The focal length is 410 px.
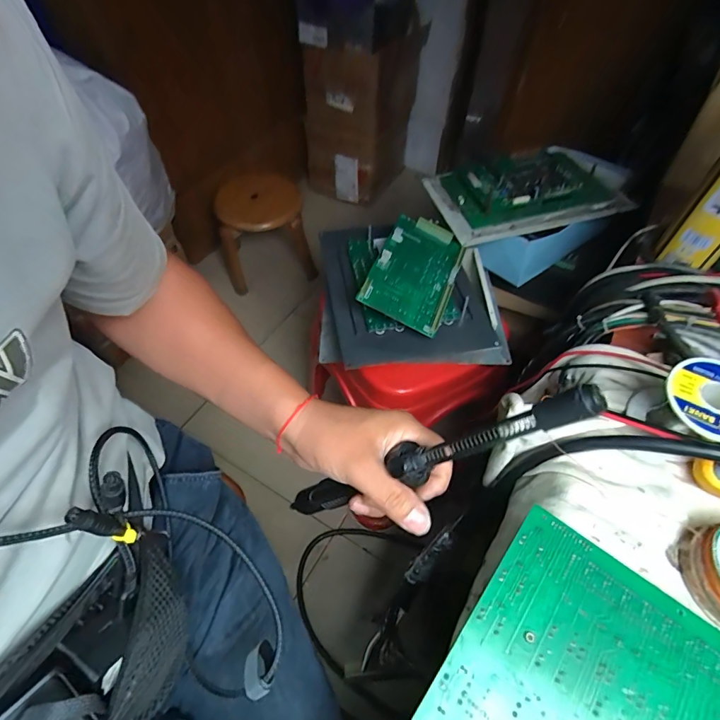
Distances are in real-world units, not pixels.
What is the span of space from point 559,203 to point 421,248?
0.888 feet

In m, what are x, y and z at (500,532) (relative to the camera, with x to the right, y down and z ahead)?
(0.124, 0.153, 0.365)

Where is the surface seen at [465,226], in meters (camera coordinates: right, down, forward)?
(0.179, -0.227, 0.704)

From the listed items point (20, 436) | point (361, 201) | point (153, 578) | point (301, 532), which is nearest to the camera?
point (20, 436)

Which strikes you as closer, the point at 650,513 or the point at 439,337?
the point at 650,513

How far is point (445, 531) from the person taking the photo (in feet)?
1.520

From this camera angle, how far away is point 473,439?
0.268m

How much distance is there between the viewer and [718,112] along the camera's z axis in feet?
2.010

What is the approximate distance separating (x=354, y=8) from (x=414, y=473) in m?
1.274

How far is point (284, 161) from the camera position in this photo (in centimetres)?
145.4

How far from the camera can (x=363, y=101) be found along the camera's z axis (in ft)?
4.163

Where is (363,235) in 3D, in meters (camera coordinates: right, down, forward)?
(0.007, -0.213, 0.711)

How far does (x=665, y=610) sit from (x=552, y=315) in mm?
587

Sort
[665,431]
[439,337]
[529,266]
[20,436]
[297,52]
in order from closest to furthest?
[20,436], [665,431], [439,337], [529,266], [297,52]

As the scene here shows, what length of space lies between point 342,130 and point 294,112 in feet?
0.608

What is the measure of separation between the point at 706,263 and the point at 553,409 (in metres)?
0.428

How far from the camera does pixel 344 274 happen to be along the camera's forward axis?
26.41 inches

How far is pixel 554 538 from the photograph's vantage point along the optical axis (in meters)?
0.295

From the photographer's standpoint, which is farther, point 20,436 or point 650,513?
point 650,513

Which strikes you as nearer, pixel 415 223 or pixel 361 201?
pixel 415 223

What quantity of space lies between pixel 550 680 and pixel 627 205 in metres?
0.710

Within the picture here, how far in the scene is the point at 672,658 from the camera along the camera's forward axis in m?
0.254

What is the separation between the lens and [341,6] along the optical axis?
3.581ft
